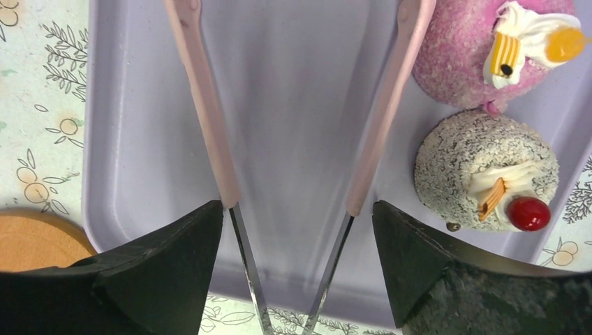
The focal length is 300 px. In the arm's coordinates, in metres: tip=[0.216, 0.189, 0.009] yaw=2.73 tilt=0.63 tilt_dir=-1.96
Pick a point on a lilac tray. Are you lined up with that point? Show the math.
Lilac tray: pixel (293, 84)
Spot straight below the gripper: (297, 205)
Offset right in the picture ~ -0.002 m
Offset up in the picture ~ 0.059 m
Picture right, in the arm's axes = (cos(yaw), sin(yaw)) = (cos(2.73), sin(2.73)) = (-0.916, 0.400)
Picture up, in the arm's axes = (-sin(yaw), cos(yaw)) = (-0.400, -0.916)
Move = offset right * picture right + offset up * picture up = -0.002 * (-0.916, 0.400) + 0.059 * (-0.400, -0.916) = (-0.022, -0.055) m
Target = tip + move = (0.216, 0.189) + (-0.022, -0.055) = (0.194, 0.134) m
Length of the move = sqrt((-0.022)**2 + (-0.055)**2) = 0.059 m
Lined up (within 0.02 m)? 0.059 >= 0.02, so no
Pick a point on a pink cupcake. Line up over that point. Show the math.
Pink cupcake: pixel (475, 56)
Spot straight below the gripper: (297, 205)
Offset right in the picture ~ 0.064 m
Offset up in the picture ~ 0.067 m
Picture right, in the arm's axes = (cos(yaw), sin(yaw)) = (cos(2.73), sin(2.73)) = (-0.916, 0.400)
Picture up, in the arm's axes = (-sin(yaw), cos(yaw)) = (-0.400, -0.916)
Move = offset right * picture right + offset up * picture up = 0.064 * (-0.916, 0.400) + 0.067 * (-0.400, -0.916) = (-0.085, -0.036) m
Target = tip + move = (0.216, 0.189) + (-0.085, -0.036) = (0.131, 0.153) m
Length of the move = sqrt((-0.085)**2 + (-0.036)**2) = 0.092 m
Lined up to begin with (within 0.02 m)? 0.092 >= 0.02, so no
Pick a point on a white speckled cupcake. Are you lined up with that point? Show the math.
White speckled cupcake: pixel (485, 171)
Spot straight below the gripper: (297, 205)
Offset right in the picture ~ 0.074 m
Offset up in the picture ~ 0.025 m
Picture right, in the arm's axes = (cos(yaw), sin(yaw)) = (cos(2.73), sin(2.73)) = (-0.916, 0.400)
Picture up, in the arm's axes = (-sin(yaw), cos(yaw)) = (-0.400, -0.916)
Move = offset right * picture right + offset up * picture up = 0.074 * (-0.916, 0.400) + 0.025 * (-0.400, -0.916) = (-0.078, 0.007) m
Target = tip + move = (0.216, 0.189) + (-0.078, 0.007) = (0.138, 0.196) m
Length of the move = sqrt((-0.078)**2 + 0.007**2) = 0.078 m
Lined up (within 0.02 m)? 0.078 >= 0.02, so no
